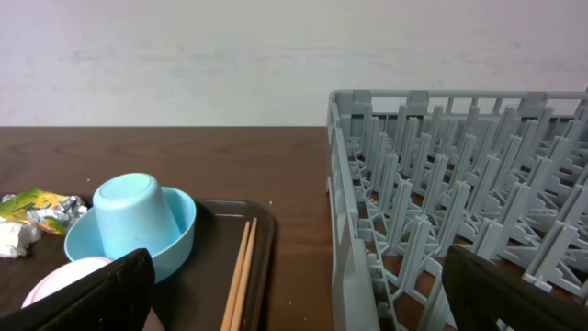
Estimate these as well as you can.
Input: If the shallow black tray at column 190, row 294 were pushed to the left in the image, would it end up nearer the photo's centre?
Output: No.
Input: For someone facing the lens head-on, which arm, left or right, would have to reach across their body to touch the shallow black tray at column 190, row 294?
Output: Left.
